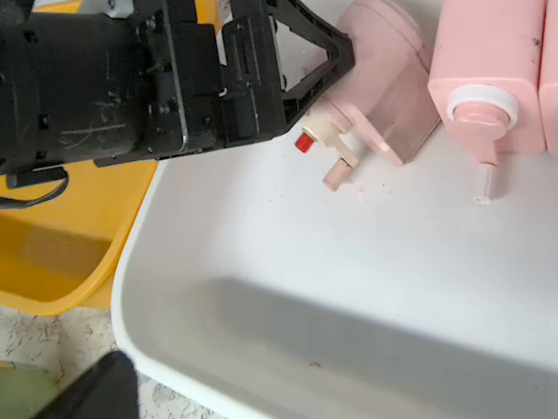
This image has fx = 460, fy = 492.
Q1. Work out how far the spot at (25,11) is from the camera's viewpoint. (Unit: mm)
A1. About 140 mm

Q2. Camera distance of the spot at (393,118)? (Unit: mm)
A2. About 259 mm

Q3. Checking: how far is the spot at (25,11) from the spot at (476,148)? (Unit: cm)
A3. About 21.0 cm

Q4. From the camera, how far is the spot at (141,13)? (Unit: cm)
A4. About 18.4 cm

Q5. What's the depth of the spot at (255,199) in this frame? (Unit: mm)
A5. About 359 mm

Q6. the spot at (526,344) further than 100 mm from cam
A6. Yes

